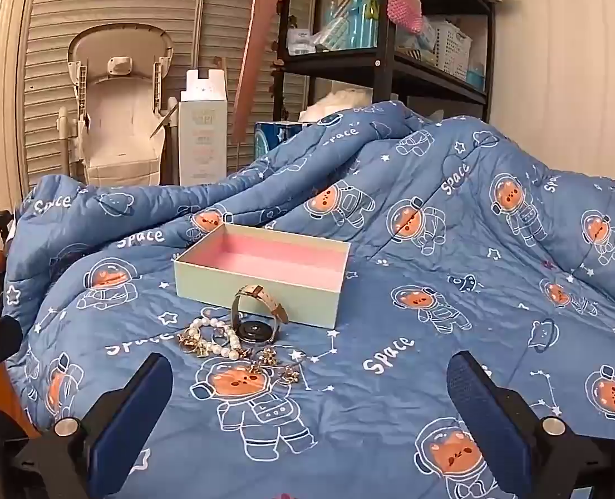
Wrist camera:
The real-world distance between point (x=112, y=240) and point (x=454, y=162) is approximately 0.576 m.
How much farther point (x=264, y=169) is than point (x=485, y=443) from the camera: 0.596 m.
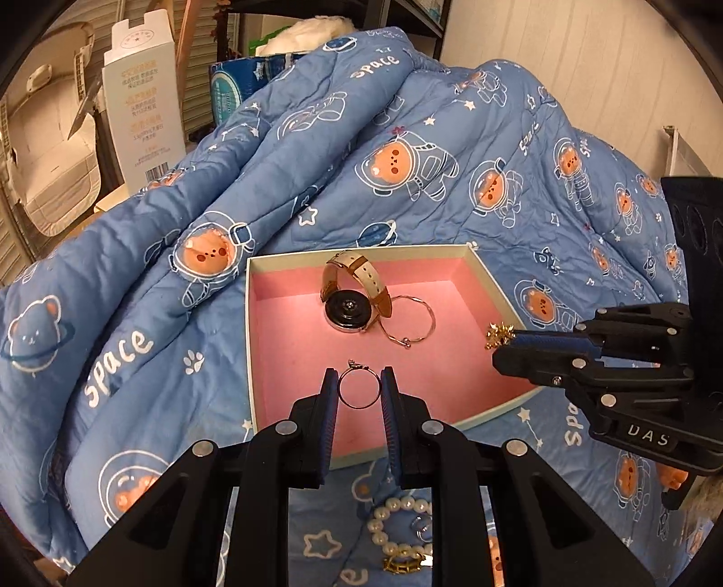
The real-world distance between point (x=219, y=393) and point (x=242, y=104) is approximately 0.335 m.
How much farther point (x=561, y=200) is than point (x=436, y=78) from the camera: 0.078 m.
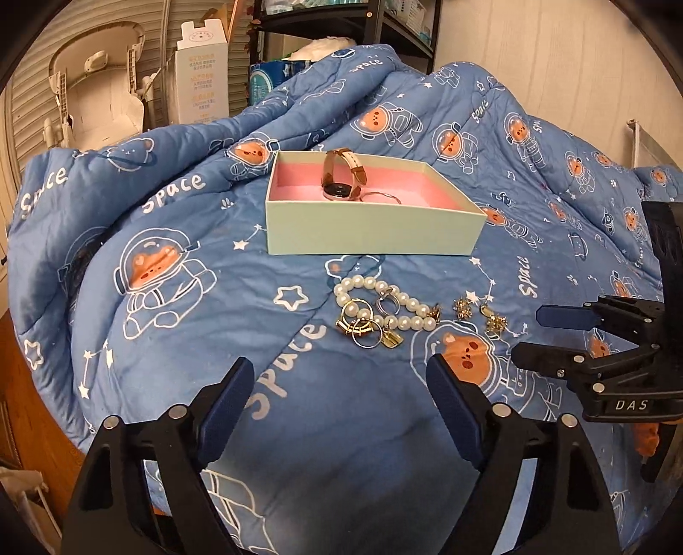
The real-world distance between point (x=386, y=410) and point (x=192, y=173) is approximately 0.287 m.
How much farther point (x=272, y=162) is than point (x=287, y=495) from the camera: 0.220 m.
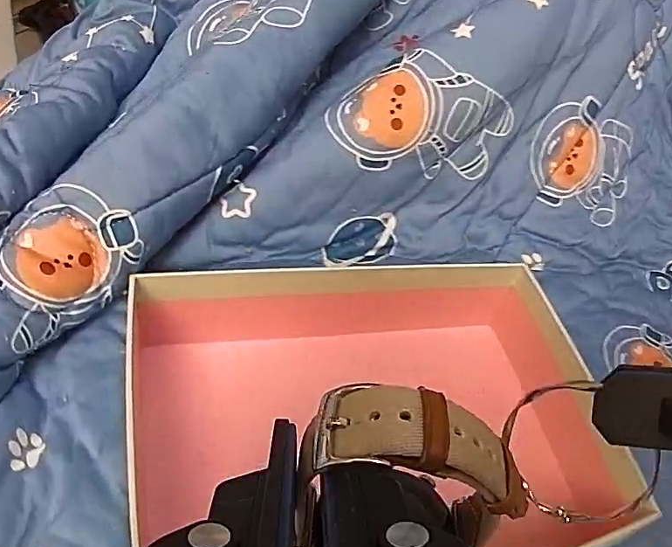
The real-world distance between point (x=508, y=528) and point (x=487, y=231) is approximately 0.197 m.
